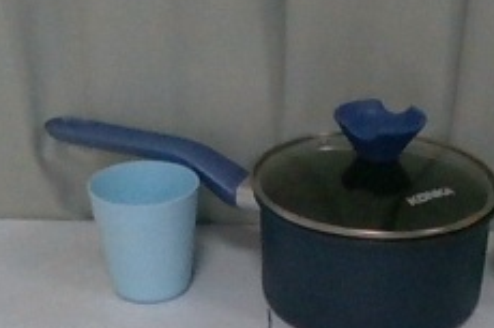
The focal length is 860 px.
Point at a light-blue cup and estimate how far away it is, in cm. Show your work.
Pixel: (142, 200)
Edge pixels: (143, 161), (143, 301)
Size in the image = 301 - 161 = 140 px
True size: about 10.3 cm
Depth = focal length * true size / size in the image = 860 * 10.3 / 140 = 63.3 cm
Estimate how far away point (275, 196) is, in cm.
56.7
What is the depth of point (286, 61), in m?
0.621
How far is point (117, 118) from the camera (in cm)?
65.0
